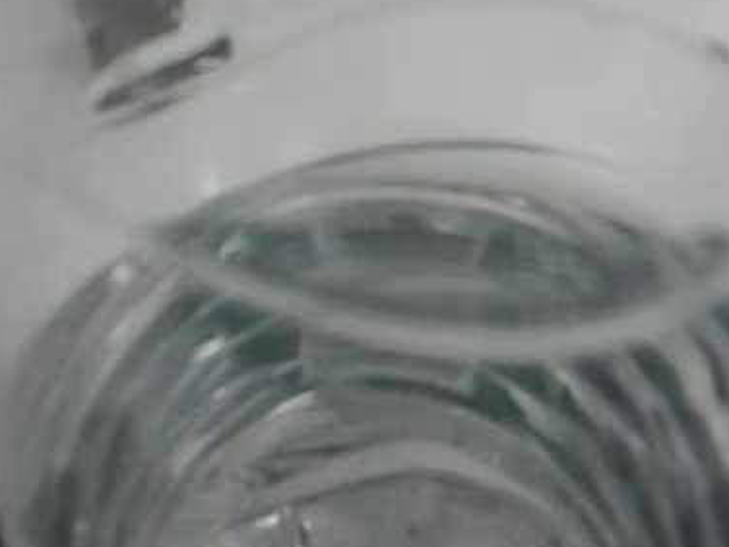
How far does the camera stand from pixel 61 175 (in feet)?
0.818

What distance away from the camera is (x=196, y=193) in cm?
24.8

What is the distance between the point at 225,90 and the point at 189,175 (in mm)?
44

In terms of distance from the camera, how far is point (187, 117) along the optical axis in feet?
0.898

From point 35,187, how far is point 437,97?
120 millimetres

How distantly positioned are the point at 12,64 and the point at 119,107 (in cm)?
4.1

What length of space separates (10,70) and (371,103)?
110 millimetres

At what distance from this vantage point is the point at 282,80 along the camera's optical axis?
29.2 centimetres

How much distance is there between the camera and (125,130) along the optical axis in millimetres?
267

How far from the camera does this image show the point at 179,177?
25.3cm

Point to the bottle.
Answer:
(462, 322)

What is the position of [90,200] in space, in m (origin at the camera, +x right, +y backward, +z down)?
(-0.070, -0.241, -0.018)

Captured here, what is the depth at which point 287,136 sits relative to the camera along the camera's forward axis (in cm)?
27.0

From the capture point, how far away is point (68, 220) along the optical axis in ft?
0.773

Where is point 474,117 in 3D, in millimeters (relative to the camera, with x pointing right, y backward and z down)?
(33, -284, -47)
